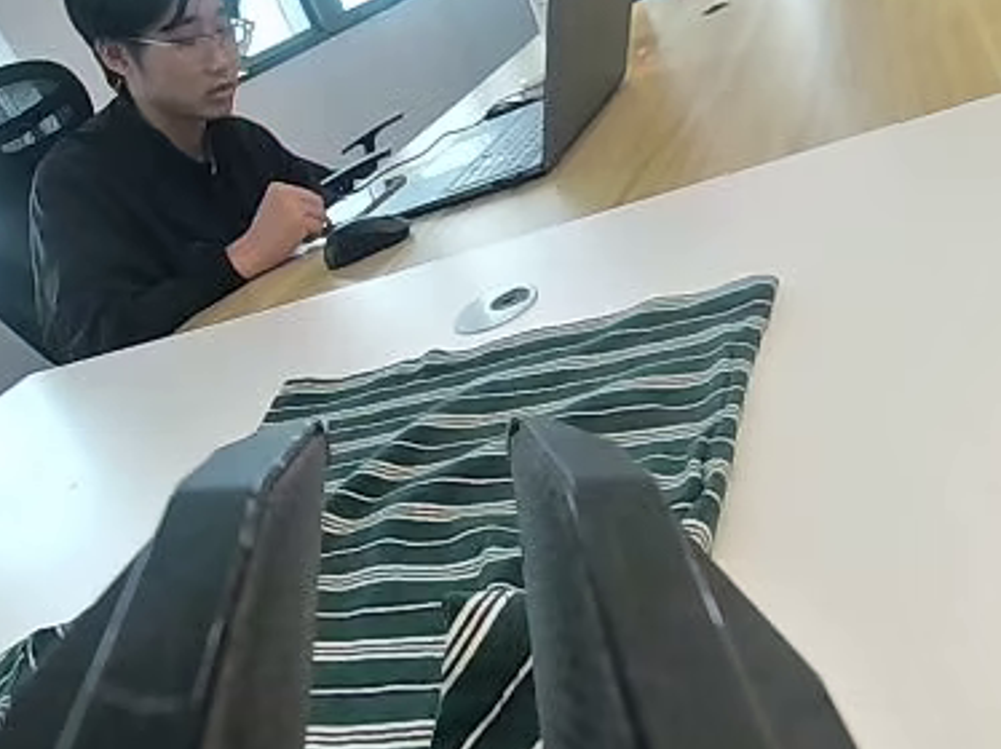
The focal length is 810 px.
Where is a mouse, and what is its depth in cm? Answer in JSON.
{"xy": [351, 242], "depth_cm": 81.6}
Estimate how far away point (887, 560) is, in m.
0.226
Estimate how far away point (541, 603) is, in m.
0.082
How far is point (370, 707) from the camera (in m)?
0.261
